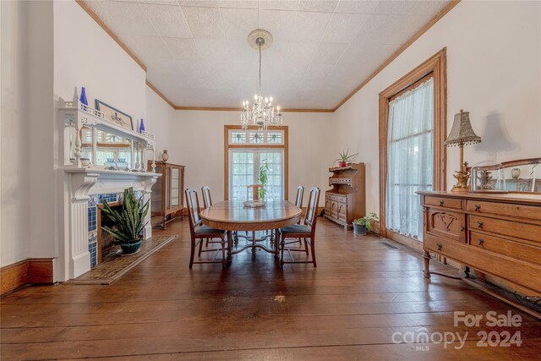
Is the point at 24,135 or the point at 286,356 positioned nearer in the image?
the point at 286,356

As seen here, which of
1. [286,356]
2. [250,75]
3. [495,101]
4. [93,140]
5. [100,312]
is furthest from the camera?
[250,75]

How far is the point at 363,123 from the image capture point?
15.2 ft

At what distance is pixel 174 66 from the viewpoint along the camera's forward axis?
3.81 metres

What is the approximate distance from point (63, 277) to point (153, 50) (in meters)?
3.29

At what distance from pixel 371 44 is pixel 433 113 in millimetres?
1411

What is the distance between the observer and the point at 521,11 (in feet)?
6.00

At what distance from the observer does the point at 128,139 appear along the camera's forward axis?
127 inches

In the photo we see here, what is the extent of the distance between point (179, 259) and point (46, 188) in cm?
158

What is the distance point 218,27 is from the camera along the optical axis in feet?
9.25

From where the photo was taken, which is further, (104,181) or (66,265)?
(104,181)

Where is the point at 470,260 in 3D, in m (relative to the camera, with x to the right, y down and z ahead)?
(1.67, 0.67, 1.76)

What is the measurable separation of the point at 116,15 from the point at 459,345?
184 inches

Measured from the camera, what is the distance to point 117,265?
2.55m

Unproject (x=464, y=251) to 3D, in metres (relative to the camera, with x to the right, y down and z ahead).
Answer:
(1.68, 0.61, 1.81)

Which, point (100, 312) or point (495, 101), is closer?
point (100, 312)

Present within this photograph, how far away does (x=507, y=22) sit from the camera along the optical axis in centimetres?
194

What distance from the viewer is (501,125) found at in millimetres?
2006

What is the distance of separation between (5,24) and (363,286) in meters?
4.19

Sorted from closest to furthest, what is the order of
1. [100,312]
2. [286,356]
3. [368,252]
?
1. [286,356]
2. [100,312]
3. [368,252]

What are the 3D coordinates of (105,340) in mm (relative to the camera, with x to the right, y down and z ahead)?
(-1092, 1055, 1387)

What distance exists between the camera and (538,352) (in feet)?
4.19

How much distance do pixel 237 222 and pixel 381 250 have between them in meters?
2.36
